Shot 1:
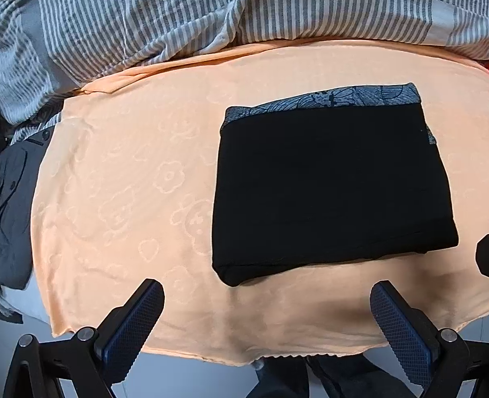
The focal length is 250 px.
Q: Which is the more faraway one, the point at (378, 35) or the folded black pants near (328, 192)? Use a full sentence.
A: Between the point at (378, 35) and the folded black pants near (328, 192), the more distant from the lens is the point at (378, 35).
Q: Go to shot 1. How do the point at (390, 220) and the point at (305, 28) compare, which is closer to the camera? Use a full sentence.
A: Out of the point at (390, 220) and the point at (305, 28), closest to the camera is the point at (390, 220).
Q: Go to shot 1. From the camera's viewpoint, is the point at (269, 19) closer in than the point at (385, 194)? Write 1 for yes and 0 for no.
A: 0
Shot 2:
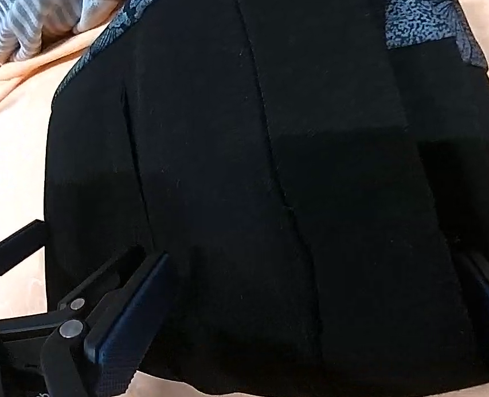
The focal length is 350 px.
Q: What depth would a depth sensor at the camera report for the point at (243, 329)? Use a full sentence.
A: The depth of the point at (243, 329) is 10.3 cm.
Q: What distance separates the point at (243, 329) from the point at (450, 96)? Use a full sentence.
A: The Euclidean distance from the point at (243, 329) to the point at (450, 96) measures 9.5 cm.
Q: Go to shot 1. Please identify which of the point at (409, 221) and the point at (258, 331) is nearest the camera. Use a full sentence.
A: Of the two, the point at (409, 221) and the point at (258, 331), the one nearest the camera is the point at (409, 221).
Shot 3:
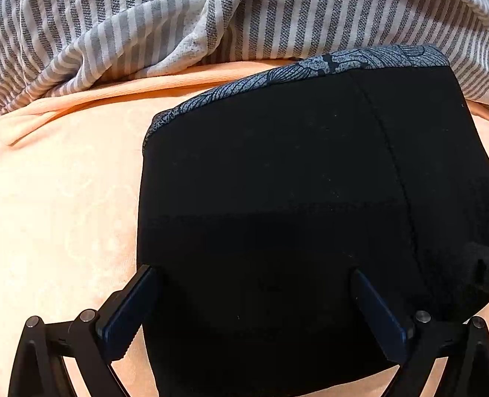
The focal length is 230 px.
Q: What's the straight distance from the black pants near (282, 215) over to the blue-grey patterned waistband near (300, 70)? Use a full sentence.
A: The real-world distance between the black pants near (282, 215) and the blue-grey patterned waistband near (300, 70) is approximately 7.7 cm.
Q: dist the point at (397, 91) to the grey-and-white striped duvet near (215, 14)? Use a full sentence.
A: The distance of the point at (397, 91) from the grey-and-white striped duvet near (215, 14) is about 12.6 cm.
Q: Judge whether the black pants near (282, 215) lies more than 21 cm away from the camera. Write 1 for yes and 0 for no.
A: 0
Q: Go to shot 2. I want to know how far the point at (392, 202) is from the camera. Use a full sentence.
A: Measured from the camera, the point at (392, 202) is 8.1 cm away.
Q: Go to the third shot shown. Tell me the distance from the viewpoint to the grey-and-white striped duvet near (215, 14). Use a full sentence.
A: The grey-and-white striped duvet near (215, 14) appears at a camera distance of 11.9 cm.
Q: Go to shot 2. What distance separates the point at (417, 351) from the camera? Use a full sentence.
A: Looking through the camera, the point at (417, 351) is about 7.6 cm away.
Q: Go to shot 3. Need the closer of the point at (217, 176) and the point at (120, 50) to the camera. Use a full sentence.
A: For the point at (217, 176) versus the point at (120, 50), closer to the camera is the point at (217, 176).
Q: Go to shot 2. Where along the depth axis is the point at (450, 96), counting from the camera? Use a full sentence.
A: The z-distance from the camera to the point at (450, 96) is 9.0 cm.
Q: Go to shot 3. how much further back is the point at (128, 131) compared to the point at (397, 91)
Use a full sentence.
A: The depth of the point at (128, 131) minus the depth of the point at (397, 91) comes out to 8.8 cm.
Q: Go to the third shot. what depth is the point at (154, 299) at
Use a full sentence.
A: Relative to the camera, the point at (154, 299) sits at a depth of 9.5 cm.
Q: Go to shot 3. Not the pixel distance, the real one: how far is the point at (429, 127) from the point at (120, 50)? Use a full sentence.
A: Taking depth into account, the point at (429, 127) and the point at (120, 50) are 23.1 cm apart.
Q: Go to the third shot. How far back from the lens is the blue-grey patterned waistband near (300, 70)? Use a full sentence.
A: Along the camera's viewing axis, the blue-grey patterned waistband near (300, 70) is 10.5 cm out.
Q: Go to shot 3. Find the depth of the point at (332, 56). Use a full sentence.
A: The photo places the point at (332, 56) at a depth of 10.1 cm.
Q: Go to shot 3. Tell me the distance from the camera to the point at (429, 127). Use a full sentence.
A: The estimated depth of the point at (429, 127) from the camera is 8.5 cm.
